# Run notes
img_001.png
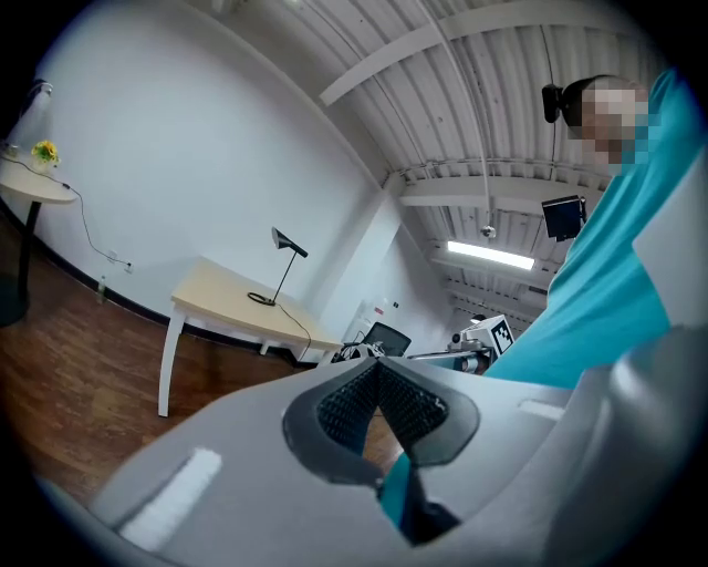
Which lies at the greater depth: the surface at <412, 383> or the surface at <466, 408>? surface at <412, 383>
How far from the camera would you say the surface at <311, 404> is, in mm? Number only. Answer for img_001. 56
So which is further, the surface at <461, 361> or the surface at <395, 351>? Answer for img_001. surface at <395, 351>
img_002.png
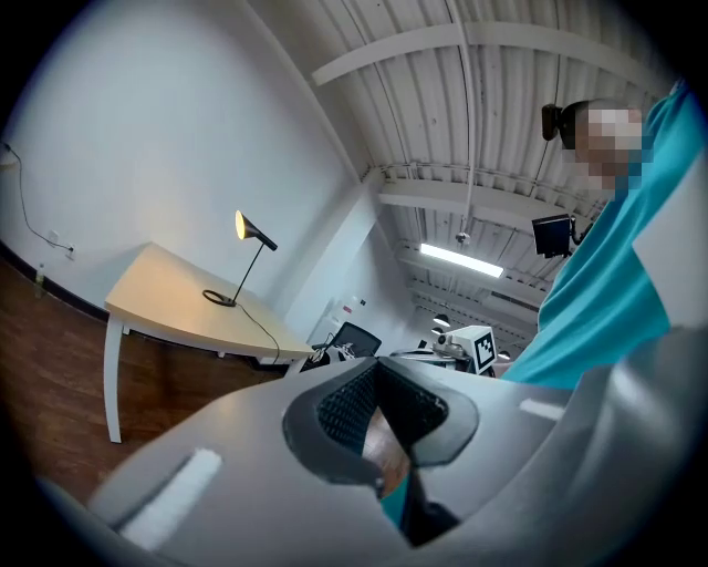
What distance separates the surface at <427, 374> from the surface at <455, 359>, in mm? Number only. 258
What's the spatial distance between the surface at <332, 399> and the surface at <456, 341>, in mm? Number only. 316
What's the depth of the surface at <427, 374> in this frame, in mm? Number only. 78
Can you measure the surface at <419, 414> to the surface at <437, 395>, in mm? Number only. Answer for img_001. 15
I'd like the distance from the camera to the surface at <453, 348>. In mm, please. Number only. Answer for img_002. 285
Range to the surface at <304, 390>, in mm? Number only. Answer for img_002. 69
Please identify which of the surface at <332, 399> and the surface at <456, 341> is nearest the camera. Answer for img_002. surface at <332, 399>
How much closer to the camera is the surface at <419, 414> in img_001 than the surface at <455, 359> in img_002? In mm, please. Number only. 207
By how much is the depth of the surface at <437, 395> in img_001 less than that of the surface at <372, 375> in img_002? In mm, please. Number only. 39
